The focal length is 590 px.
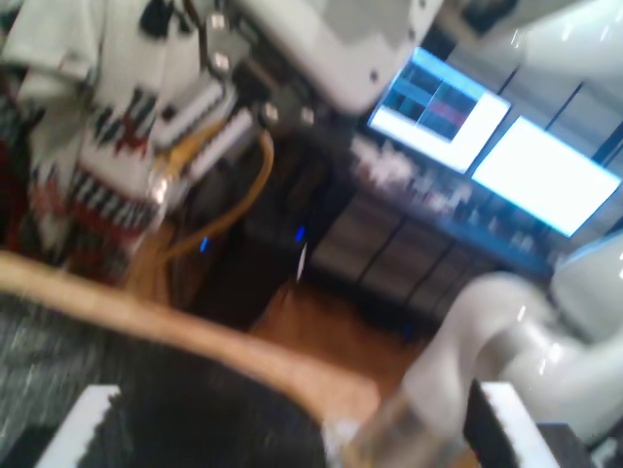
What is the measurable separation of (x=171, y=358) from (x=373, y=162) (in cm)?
151.3

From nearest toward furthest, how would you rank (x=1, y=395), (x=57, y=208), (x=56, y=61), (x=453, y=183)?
(x=1, y=395), (x=56, y=61), (x=57, y=208), (x=453, y=183)

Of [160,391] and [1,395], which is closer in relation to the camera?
[1,395]

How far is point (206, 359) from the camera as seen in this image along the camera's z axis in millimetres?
674

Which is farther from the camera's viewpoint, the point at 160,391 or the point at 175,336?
the point at 175,336

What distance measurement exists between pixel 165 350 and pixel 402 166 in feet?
5.47

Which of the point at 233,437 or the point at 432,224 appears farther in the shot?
the point at 432,224

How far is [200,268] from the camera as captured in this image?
6.895 ft

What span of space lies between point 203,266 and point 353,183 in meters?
0.60

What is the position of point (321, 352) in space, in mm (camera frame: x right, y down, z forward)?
(40, 503, 2627)

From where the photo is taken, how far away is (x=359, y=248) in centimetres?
286.8

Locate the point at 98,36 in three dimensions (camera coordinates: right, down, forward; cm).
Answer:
(-37.4, -35.2, 104.7)

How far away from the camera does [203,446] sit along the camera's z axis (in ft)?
1.87

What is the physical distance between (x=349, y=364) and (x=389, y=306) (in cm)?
58.8

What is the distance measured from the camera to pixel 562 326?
550mm

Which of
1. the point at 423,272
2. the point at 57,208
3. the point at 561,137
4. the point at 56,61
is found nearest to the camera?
the point at 56,61

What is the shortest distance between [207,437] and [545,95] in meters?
2.53

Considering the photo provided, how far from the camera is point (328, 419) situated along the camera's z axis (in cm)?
84.1

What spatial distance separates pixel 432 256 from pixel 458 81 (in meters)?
0.98

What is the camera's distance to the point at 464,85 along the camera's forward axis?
7.647 ft

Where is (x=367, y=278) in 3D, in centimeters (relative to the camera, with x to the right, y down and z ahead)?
(27.8, 20.2, 301.0)

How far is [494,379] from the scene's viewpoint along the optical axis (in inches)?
21.00

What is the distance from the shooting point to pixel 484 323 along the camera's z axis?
0.56 meters
